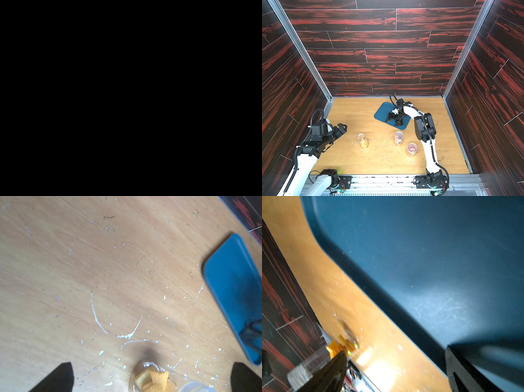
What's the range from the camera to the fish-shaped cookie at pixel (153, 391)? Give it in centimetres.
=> 23.9 cm
